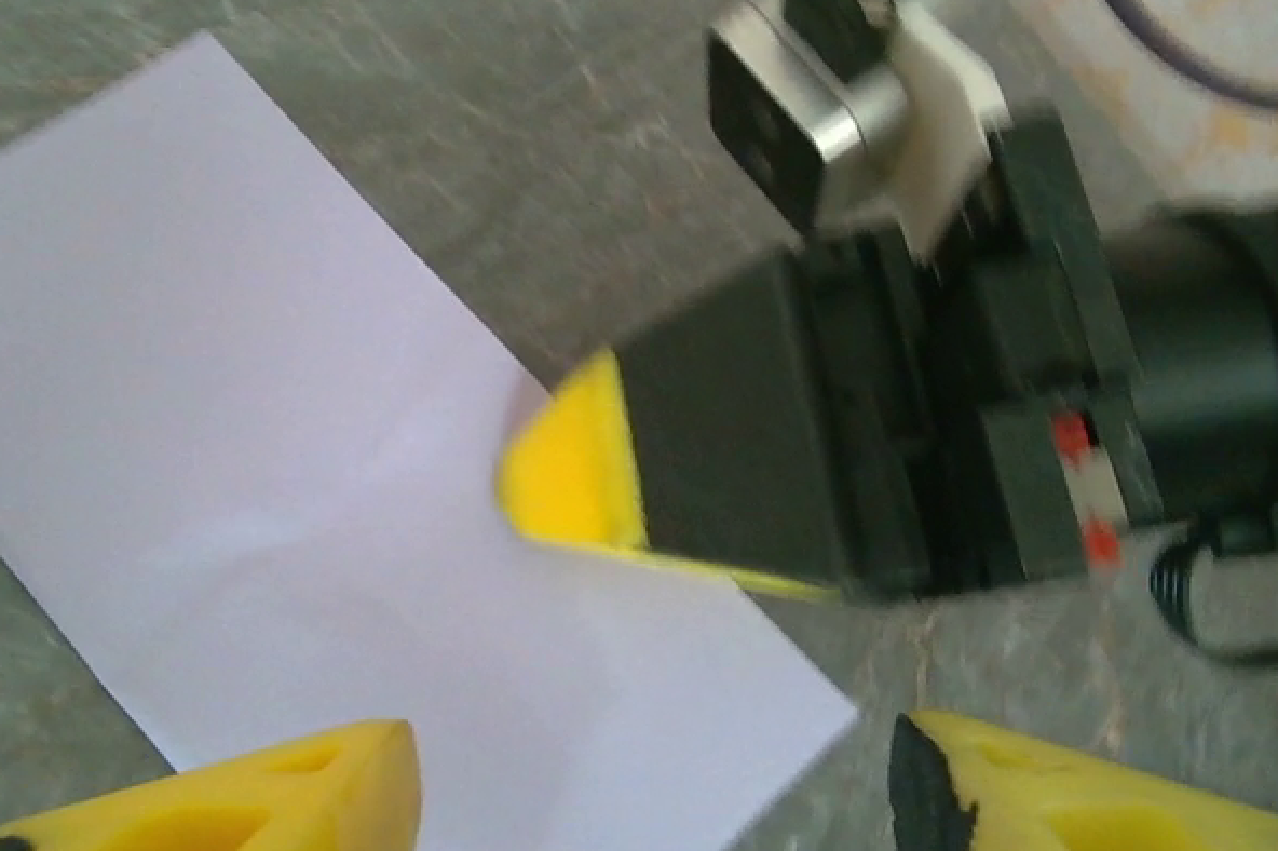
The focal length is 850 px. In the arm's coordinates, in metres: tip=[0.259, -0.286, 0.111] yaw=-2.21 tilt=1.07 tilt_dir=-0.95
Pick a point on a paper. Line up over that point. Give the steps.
Paper: at (234, 415)
Spot straight below the gripper: (419, 845)
Offset right in the picture ≈ -0.053 m
Offset up in the picture ≈ 0.084 m
Picture right, in the arm's axes = (cos(yaw), sin(yaw)) = (cos(-2.21), sin(-2.21)) = (-0.597, -0.803)
Picture up, in the arm's axes = (-sin(yaw), cos(yaw)) = (0.803, -0.597)
Move = offset right × picture right + offset up × picture up = -0.053 × (-0.597, -0.803) + 0.084 × (0.803, -0.597) = (0.099, -0.008) m
Goal = tip + move = (0.259, -0.286) + (0.099, -0.008) = (0.358, -0.294) m
Distance to move = √(0.099² + (-0.008)²) = 0.099 m
Lined up already (within 0.02 m)? 0.099 ≥ 0.02, so no
